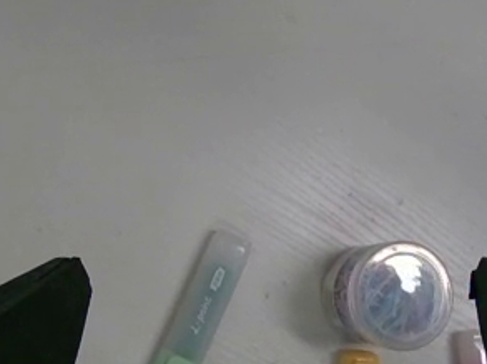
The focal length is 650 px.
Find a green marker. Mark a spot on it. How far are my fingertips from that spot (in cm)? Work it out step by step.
Where the fingertips would meet: at (280, 271), depth ≈ 14.9 cm
Green marker: at (177, 361), depth ≈ 34.6 cm
Ahead = object depth − fingertip depth = 34.6 − 14.9 = 19.7 cm
Right of the fingertips ≈ -6.3 cm
Down from the fingertips ≈ 6.9 cm
Total distance = √(ahead² + right² + down²) = √(19.7² + (-6.3)² + 6.9²) = 21.8 cm
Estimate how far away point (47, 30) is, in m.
0.36
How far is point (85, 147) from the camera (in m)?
0.36
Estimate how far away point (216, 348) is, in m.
0.37
